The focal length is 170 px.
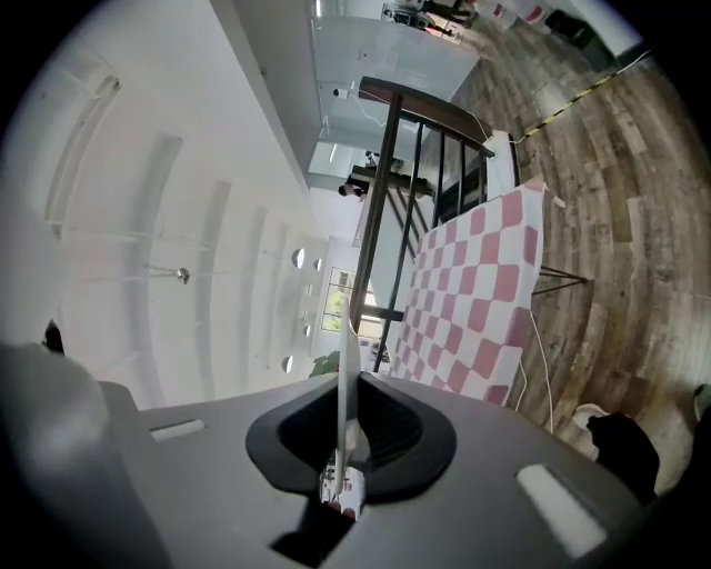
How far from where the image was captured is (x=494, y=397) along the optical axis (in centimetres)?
28.0

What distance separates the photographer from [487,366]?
0.320 metres

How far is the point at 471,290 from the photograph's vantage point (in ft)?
1.414

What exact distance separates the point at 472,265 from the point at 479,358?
0.264m

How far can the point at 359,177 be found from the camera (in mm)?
2289

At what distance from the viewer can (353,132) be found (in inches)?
129.06

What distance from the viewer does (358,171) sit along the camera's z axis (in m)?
2.223

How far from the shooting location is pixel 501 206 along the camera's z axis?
34.0 centimetres

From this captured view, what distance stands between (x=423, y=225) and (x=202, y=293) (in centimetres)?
409.3

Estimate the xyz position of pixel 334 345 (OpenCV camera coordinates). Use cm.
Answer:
(-88.6, 232.8, 642.7)

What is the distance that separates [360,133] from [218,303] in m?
5.096

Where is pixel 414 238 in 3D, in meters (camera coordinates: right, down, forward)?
(0.883, -0.738, 2.441)

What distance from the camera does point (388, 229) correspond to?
2.413 metres

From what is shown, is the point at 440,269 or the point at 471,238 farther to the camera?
the point at 440,269

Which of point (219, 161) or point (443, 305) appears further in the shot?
point (219, 161)

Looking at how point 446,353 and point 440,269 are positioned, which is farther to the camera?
point 440,269

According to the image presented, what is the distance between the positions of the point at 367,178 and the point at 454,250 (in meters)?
2.304
